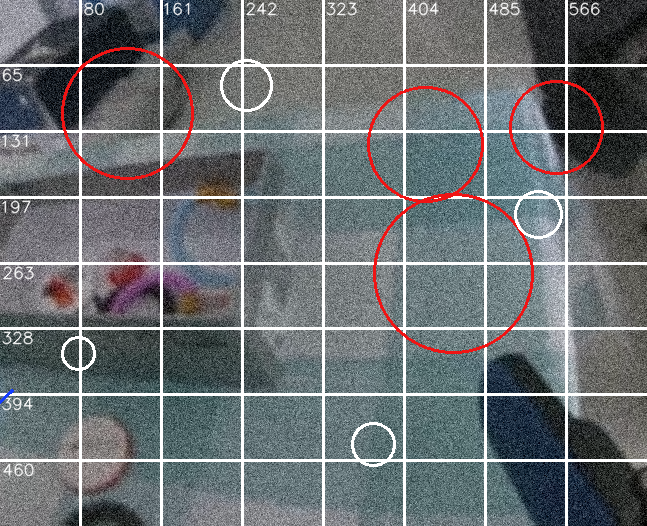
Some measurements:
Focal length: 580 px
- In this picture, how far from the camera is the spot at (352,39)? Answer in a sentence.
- Measured from the camera, the spot at (352,39) is 1.246 m away.
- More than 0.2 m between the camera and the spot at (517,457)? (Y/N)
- N
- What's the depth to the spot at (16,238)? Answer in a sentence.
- Looking through the camera, the spot at (16,238) is about 0.329 m away.
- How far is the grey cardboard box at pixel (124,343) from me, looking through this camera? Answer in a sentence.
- The range from the camera to the grey cardboard box at pixel (124,343) is 0.251 m.
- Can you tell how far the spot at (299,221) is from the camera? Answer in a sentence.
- In camera coordinates, the spot at (299,221) has a depth of 0.325 m.
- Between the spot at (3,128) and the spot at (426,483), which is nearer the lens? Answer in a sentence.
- Looking at the spot at (426,483) and the spot at (3,128), what sits nearer the lens is the spot at (426,483).
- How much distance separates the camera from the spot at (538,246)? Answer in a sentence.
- The camera is separated from the spot at (538,246) by 0.273 m.
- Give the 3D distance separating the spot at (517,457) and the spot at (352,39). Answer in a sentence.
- Between the spot at (517,457) and the spot at (352,39), the distance is 1.269 m.
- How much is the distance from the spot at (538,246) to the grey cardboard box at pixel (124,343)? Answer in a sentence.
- From the spot at (538,246) to the grey cardboard box at pixel (124,343) it is 0.201 m.
